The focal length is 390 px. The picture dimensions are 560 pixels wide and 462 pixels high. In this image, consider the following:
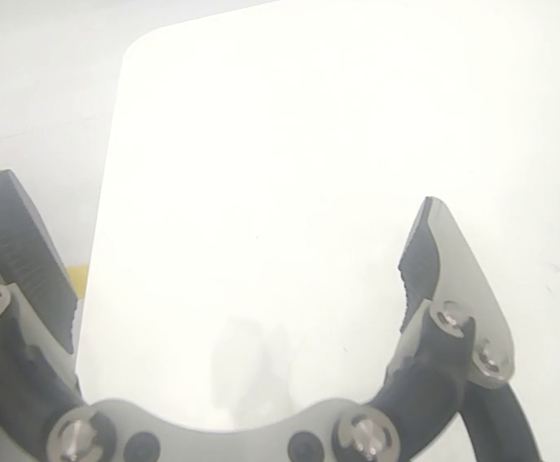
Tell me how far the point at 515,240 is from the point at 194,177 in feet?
0.781

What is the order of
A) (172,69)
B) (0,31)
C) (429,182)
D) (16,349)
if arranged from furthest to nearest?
(0,31) > (172,69) > (429,182) > (16,349)

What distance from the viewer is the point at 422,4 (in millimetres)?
401

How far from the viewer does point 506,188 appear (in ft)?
0.938

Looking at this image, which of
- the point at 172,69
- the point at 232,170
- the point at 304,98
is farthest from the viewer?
the point at 172,69

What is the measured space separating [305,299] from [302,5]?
0.348 metres

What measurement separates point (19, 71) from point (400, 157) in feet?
6.958

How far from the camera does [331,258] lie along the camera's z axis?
0.907 feet

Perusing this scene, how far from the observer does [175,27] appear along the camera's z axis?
1.480ft

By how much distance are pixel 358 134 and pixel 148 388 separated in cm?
24.8

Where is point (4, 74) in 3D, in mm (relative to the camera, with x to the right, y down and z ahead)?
(-1398, -783, 1727)

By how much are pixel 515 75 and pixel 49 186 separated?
1455mm

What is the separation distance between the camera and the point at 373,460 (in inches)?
2.47

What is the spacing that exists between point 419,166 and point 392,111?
6.3 cm

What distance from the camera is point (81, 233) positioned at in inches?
48.40

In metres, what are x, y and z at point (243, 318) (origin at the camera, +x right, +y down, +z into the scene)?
(-0.024, 0.057, 0.264)

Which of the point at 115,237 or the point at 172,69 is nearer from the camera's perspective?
the point at 115,237

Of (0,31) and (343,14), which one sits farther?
(0,31)

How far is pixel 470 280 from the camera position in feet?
0.334

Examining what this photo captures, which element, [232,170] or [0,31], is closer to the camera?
[232,170]

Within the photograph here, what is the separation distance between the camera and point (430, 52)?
14.42 inches

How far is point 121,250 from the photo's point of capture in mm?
304

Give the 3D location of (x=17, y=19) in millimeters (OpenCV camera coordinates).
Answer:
(-1558, -1252, 1986)
